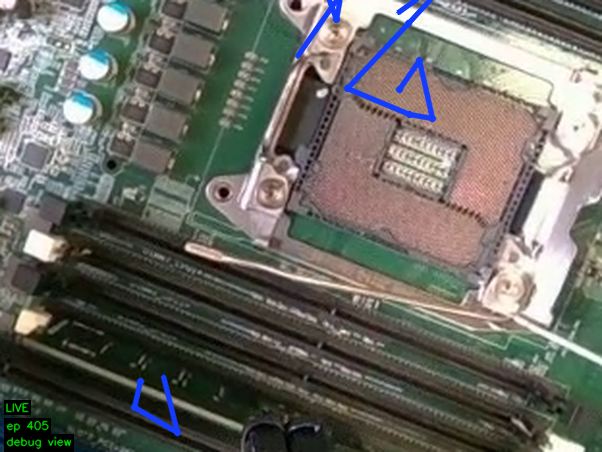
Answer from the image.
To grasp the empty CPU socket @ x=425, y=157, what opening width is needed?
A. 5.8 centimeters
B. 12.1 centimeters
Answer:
A
